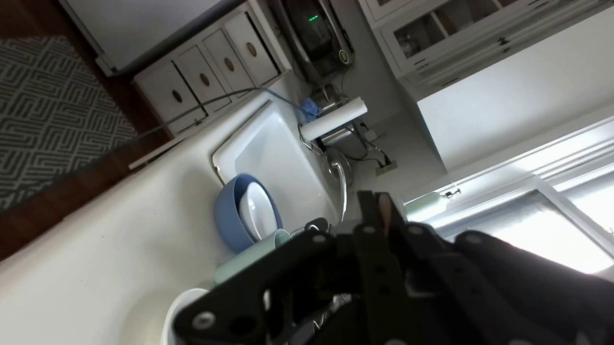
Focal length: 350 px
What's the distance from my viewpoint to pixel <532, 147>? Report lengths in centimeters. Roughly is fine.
It's roughly 122 centimeters from the lens.

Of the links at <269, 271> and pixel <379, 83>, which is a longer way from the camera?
Pixel <379, 83> sits farther back.

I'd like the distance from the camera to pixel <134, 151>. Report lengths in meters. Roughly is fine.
It's about 1.76 meters away.

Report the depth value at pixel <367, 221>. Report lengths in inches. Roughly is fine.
5 inches.

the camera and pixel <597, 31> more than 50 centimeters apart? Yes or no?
yes

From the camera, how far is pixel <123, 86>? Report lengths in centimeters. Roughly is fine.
It's 192 centimeters away.

